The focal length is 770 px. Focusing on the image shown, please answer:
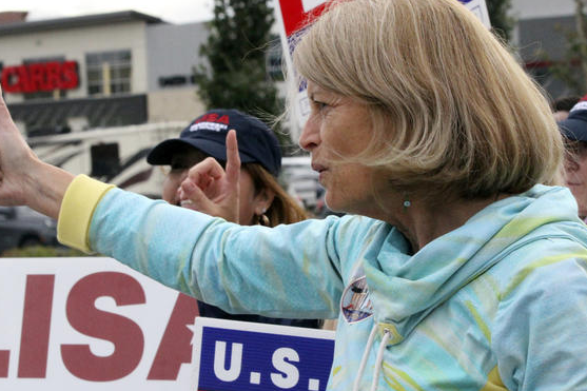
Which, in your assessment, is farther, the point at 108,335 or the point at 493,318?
the point at 108,335

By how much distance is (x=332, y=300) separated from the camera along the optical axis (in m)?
1.53

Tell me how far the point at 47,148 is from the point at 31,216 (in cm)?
368

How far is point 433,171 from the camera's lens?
1187 millimetres

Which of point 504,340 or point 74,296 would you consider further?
point 74,296

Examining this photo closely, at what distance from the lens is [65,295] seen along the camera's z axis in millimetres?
2598

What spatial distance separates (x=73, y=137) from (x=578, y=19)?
45.5 ft

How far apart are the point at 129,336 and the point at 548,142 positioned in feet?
5.70

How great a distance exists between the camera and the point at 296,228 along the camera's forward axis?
1572mm

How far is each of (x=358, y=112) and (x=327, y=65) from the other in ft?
0.30

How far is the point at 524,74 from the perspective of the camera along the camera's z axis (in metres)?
1.26

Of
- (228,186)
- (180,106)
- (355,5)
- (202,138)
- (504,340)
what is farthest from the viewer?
(180,106)

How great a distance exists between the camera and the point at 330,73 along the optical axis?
4.04 ft

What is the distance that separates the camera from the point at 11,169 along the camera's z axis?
1.49 metres

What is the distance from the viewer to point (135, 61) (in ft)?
121

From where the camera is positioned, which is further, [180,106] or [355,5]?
[180,106]

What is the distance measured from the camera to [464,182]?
1.21 m

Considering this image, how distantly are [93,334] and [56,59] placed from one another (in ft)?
126

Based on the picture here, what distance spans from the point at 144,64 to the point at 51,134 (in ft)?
38.5

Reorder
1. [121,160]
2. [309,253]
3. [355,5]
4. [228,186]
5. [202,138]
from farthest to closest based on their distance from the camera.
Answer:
[121,160], [202,138], [228,186], [309,253], [355,5]

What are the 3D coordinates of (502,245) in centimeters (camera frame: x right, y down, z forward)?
(30, 7, 111)

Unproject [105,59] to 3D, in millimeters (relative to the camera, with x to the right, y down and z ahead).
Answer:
(-9131, -6618, 37621)

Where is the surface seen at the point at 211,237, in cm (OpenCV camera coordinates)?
(-16, 8, 154)
